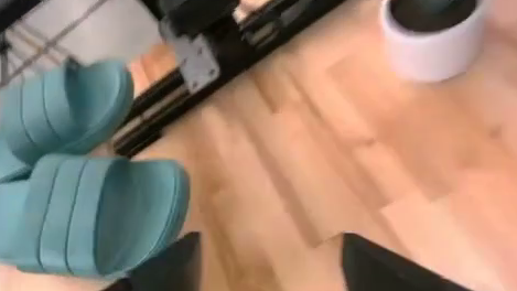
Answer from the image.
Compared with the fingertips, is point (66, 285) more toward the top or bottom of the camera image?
Point (66, 285) is closer to the bottom edge than the fingertips.
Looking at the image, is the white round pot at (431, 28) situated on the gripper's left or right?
Right for the white round pot at (431, 28).
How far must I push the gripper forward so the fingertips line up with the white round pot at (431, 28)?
About 11.5 in.
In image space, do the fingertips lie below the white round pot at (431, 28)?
Yes.
